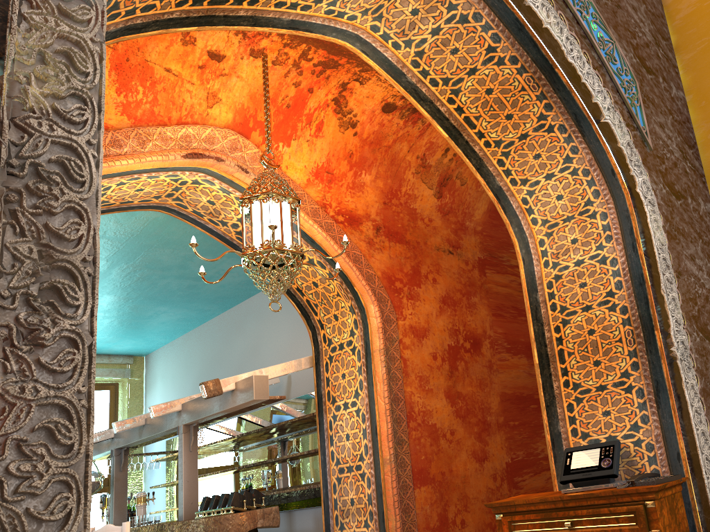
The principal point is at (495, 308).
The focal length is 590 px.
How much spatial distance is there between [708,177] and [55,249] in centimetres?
604

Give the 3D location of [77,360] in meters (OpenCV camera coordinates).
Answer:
(-0.99, 0.12, 1.40)

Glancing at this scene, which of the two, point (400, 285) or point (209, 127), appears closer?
point (209, 127)

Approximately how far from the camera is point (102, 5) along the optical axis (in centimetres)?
168

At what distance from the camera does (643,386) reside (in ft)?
14.3

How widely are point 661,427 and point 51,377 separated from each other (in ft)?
12.1

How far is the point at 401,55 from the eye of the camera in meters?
4.32

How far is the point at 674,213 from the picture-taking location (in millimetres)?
5264

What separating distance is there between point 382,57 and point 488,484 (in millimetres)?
4958

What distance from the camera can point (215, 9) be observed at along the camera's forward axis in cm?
323

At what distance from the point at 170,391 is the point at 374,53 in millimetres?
9004

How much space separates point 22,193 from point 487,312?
265 inches

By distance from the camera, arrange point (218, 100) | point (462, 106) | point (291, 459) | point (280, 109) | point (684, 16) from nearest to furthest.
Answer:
point (462, 106) → point (218, 100) → point (280, 109) → point (684, 16) → point (291, 459)

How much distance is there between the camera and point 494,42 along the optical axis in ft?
13.6

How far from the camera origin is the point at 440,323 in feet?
23.9

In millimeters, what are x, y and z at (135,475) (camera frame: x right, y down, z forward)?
(-6811, 3176, 11205)

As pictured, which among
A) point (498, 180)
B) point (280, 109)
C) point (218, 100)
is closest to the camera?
point (498, 180)

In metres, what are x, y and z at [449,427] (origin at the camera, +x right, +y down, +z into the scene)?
(-0.54, 1.40, 6.93)

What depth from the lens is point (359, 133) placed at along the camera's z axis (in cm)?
645

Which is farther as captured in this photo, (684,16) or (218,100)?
(684,16)

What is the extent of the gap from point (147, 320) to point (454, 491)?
6.37 meters

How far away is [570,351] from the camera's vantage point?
15.7 feet

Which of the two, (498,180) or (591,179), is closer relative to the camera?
(591,179)
